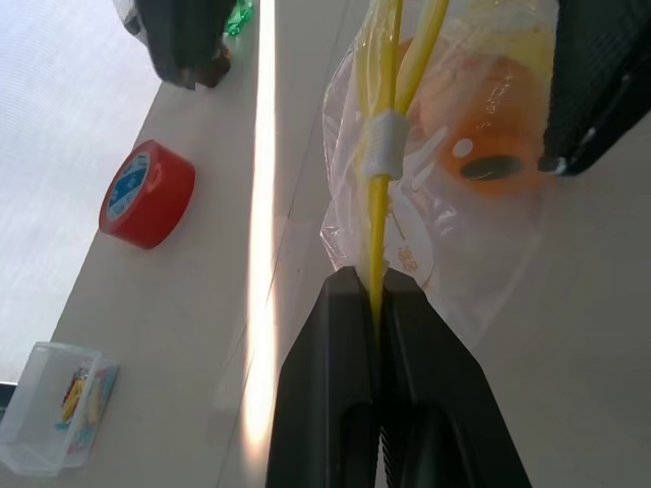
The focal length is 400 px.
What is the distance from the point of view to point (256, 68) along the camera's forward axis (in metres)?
0.475

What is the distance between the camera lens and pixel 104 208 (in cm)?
49.0

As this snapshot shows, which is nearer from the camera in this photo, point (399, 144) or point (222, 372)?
point (399, 144)

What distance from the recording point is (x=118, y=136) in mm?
722

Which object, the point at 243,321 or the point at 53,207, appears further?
the point at 53,207

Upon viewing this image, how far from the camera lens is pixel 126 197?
450mm

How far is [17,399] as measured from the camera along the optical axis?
1.361ft

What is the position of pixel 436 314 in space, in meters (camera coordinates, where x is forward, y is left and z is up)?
(0.071, -0.020, -0.012)

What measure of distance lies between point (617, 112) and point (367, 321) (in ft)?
0.179

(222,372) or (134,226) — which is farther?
(134,226)

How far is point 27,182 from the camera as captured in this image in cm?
64.5

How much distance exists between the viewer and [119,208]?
45.4 cm

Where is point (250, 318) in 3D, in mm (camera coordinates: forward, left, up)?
(310, 58, -54)

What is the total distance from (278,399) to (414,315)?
0.088ft

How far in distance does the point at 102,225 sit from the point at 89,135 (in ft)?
1.037

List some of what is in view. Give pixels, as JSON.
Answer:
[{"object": "clear plastic bag", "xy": [449, 219]}]

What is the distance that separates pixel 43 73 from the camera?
64.1 centimetres

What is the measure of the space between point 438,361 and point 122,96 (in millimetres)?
821
